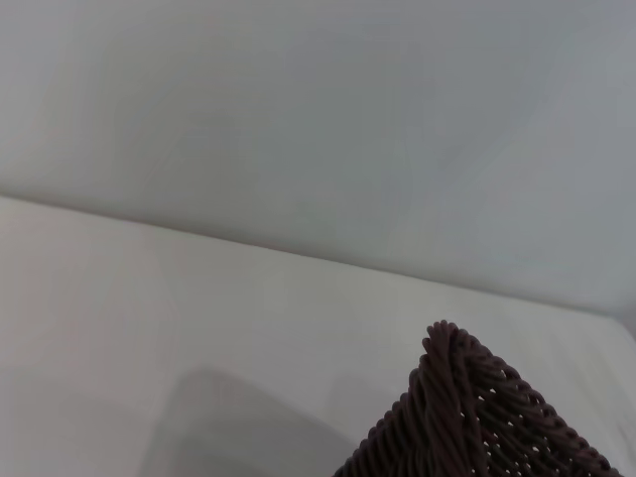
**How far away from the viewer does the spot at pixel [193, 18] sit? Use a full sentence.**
The spot at pixel [193, 18] appears at a camera distance of 36.0 cm.

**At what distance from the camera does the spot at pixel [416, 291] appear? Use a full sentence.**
By my estimate, the spot at pixel [416, 291] is 60.7 cm from the camera.

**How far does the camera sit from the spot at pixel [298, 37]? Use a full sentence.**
The range from the camera to the spot at pixel [298, 37] is 38.3 cm.

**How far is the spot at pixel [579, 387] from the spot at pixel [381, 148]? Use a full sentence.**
The spot at pixel [579, 387] and the spot at pixel [381, 148] sit about 34.5 cm from each other.

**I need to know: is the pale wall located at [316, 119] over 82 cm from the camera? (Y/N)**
N

